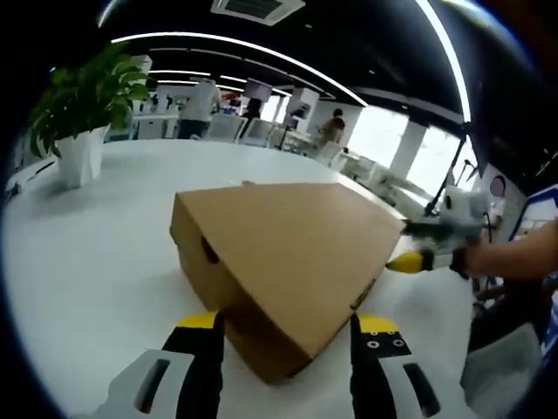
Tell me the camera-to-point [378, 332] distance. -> 3.0 in
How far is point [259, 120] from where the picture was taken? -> 82.7 in
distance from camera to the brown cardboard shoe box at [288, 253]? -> 4.6 in
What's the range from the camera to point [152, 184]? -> 12.2 in
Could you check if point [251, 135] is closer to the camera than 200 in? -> yes
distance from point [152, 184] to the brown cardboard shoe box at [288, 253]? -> 14.4 in
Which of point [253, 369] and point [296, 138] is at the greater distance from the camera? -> point [296, 138]
